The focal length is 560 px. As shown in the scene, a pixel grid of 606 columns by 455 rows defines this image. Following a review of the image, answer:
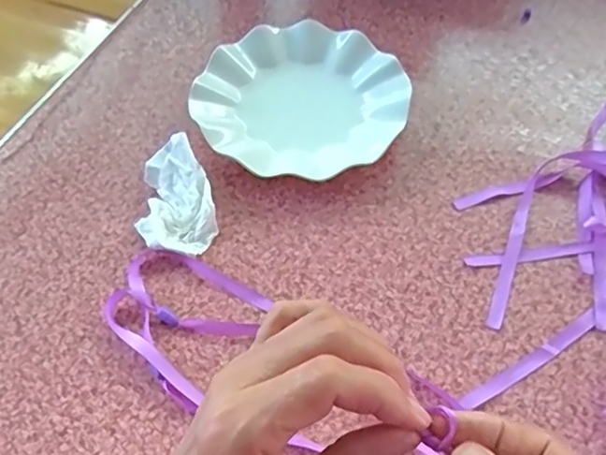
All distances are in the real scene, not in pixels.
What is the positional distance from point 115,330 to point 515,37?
467 millimetres

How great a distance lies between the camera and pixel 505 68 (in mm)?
543

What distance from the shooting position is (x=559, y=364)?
15.16 inches

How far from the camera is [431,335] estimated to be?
15.61 inches

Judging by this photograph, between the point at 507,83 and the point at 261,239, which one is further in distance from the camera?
the point at 507,83

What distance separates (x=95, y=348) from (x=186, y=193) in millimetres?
135

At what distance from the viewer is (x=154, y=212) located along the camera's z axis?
0.437 metres

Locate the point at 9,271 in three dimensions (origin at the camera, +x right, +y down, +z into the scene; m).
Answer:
(-0.220, 0.033, 0.423)

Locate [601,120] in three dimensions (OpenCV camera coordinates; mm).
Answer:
(268, -96, 504)

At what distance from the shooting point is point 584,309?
16.02 inches

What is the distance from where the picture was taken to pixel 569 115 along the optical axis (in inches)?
20.08

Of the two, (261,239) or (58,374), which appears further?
(261,239)

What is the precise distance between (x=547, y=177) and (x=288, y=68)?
0.813 feet

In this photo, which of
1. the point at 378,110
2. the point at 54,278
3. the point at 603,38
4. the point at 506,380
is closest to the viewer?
the point at 506,380

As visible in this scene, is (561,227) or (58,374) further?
(561,227)

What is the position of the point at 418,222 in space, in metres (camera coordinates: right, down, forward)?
(0.092, -0.004, 0.448)

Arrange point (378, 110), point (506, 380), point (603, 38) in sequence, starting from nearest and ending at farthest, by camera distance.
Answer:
point (506, 380)
point (378, 110)
point (603, 38)

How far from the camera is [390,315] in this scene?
15.94 inches

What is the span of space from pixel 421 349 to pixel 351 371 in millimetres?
187

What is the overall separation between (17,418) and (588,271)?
1.357 feet

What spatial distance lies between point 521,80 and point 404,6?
0.487ft

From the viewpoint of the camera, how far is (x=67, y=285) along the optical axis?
0.417 metres

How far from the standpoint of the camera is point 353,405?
0.215 metres
